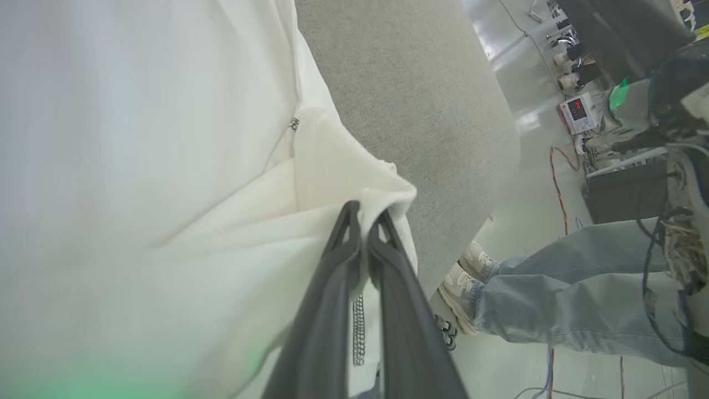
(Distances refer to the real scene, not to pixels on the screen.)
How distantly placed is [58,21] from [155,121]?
0.205ft

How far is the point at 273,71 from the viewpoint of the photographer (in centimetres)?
19.5

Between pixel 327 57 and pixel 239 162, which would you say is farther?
pixel 327 57

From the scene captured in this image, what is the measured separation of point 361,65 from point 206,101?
160mm

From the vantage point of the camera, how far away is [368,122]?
0.843 ft

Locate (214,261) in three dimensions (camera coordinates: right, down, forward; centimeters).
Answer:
(-7.1, 3.7, 14.2)

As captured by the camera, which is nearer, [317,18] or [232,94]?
[232,94]

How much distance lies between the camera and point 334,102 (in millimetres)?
233

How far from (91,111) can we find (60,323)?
95 millimetres

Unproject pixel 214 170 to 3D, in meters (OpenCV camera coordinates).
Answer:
(-0.079, -0.011, 0.156)

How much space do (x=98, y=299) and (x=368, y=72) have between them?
0.865ft

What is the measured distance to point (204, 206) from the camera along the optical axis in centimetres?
14.9

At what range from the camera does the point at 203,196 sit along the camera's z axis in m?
0.149

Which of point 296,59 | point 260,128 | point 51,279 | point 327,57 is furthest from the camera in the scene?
point 327,57

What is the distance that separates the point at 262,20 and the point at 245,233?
0.158 meters

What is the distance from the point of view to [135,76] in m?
0.141

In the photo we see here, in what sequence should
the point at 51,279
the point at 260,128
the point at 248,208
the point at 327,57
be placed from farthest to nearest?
the point at 327,57 → the point at 260,128 → the point at 248,208 → the point at 51,279

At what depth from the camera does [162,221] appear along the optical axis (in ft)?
0.444

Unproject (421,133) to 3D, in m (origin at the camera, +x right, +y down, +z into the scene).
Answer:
(0.072, -0.058, 0.284)

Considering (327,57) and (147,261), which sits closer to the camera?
(147,261)

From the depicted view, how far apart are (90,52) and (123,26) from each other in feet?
0.080

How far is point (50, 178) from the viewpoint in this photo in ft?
0.363

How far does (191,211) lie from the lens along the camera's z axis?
14.4 centimetres
